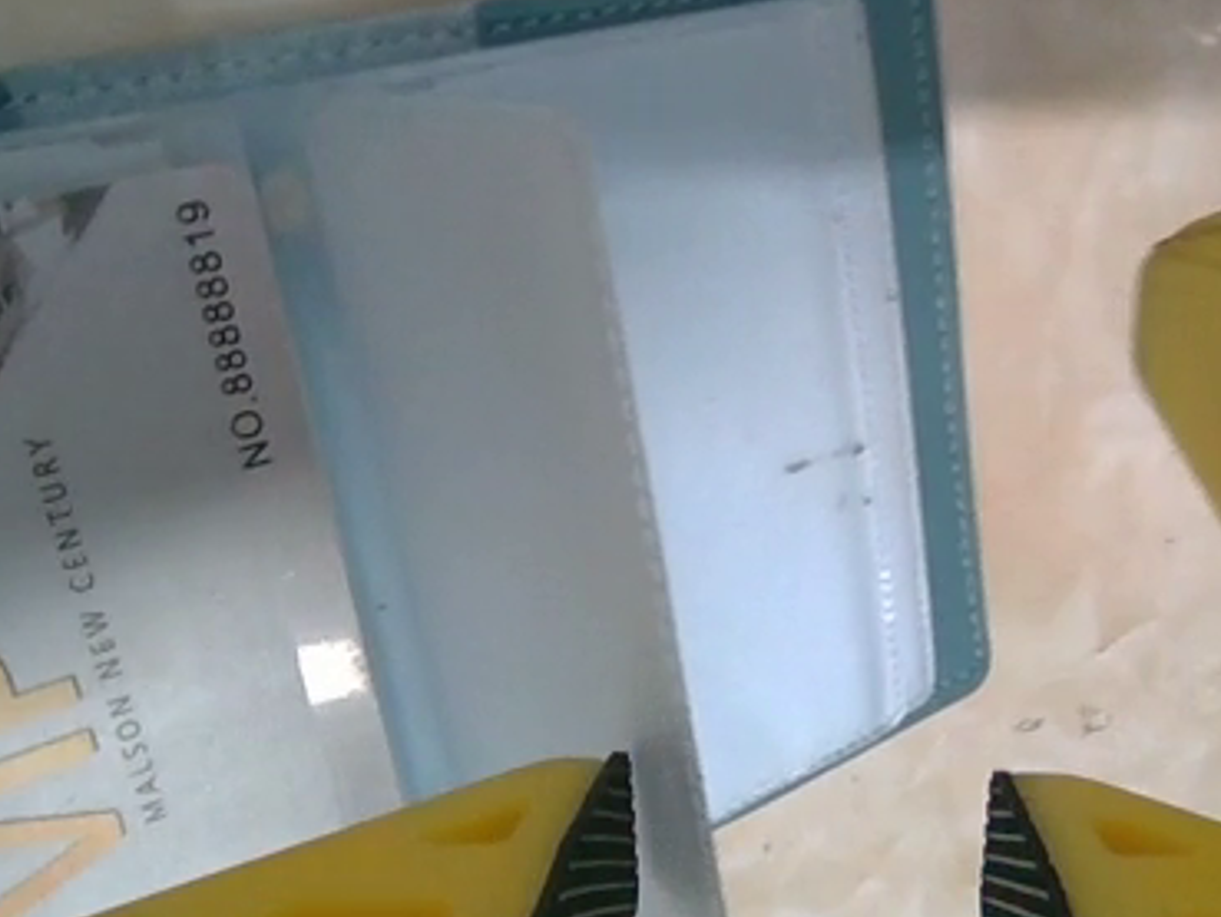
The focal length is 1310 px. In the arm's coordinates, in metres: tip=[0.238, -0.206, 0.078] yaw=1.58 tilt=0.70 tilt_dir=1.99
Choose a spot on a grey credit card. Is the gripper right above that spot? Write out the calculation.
Grey credit card: pixel (64, 643)
Where the gripper would land: (452, 568)
Offset right in the picture ≈ -0.039 m
Offset up in the picture ≈ 0.003 m
Picture right, in the arm's axes = (cos(yaw), sin(yaw)) = (cos(1.58), sin(1.58)) = (-0.009, 1.000)
Picture up, in the arm's axes = (-sin(yaw), cos(yaw)) = (-1.000, -0.009)
Move = offset right × picture right + offset up × picture up = -0.039 × (-0.009, 1.000) + 0.003 × (-1.000, -0.009) = (-0.003, -0.039) m
New position = tip + move = (0.238, -0.206) + (-0.003, -0.039) = (0.235, -0.245) m
Length of the move = √((-0.003)² + (-0.039)²) = 0.039 m
Lined up (within 0.02 m)? 0.039 ≥ 0.02, so no
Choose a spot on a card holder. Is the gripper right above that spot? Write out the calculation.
Card holder: pixel (911, 312)
Where the gripper would land: (452, 568)
Offset right in the picture ≈ 0.058 m
Offset up in the picture ≈ 0.024 m
Picture right, in the arm's axes = (cos(yaw), sin(yaw)) = (cos(1.58), sin(1.58)) = (-0.009, 1.000)
Picture up, in the arm's axes = (-sin(yaw), cos(yaw)) = (-1.000, -0.009)
Move = offset right × picture right + offset up × picture up = 0.058 × (-0.009, 1.000) + 0.024 × (-1.000, -0.009) = (-0.025, 0.058) m
New position = tip + move = (0.238, -0.206) + (-0.025, 0.058) = (0.213, -0.148) m
Length of the move = √((-0.025)² + 0.058²) = 0.063 m
Lined up (within 0.02 m)? 0.063 ≥ 0.02, so no
